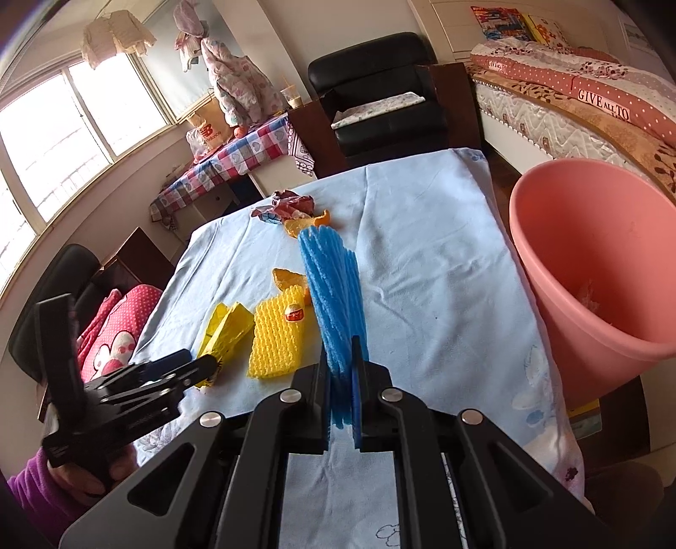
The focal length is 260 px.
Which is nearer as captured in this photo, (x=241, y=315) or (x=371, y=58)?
(x=241, y=315)

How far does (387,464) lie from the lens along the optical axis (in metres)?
0.12

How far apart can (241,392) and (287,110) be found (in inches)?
62.01

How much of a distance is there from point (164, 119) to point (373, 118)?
2.04 meters

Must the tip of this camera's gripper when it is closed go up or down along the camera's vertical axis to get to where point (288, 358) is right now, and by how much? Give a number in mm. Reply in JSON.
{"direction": "down", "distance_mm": 25}

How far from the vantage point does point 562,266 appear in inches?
9.73

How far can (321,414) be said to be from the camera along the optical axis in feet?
0.23

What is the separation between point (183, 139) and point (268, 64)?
42.63 inches

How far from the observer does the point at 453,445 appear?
0.06 meters

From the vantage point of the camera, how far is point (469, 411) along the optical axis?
68mm

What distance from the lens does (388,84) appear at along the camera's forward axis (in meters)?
1.25

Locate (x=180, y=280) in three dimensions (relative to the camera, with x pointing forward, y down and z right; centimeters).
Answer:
(39.7, 0.4, -27.9)

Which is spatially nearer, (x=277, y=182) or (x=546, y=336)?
(x=546, y=336)

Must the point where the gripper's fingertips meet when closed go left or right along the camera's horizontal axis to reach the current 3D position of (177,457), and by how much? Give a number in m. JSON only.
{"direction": "left", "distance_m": 0.046}

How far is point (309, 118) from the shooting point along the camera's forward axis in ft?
3.61

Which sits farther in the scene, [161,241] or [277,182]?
[161,241]

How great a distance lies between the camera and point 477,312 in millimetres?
166

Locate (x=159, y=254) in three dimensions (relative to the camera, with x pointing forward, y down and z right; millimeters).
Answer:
(938, -104, -783)

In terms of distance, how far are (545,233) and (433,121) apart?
1.09m

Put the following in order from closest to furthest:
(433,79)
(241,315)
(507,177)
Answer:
1. (241,315)
2. (433,79)
3. (507,177)

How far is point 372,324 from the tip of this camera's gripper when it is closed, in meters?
0.07

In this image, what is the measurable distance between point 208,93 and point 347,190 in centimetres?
216.4

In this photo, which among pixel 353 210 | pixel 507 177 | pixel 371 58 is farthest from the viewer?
pixel 371 58

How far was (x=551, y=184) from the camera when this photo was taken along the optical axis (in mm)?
188

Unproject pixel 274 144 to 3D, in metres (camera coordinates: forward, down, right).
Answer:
(1.250, -0.727, -0.350)

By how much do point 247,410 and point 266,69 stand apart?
6.608 feet

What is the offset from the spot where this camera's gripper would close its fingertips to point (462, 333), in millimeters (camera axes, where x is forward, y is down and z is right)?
(33, 1, 83)
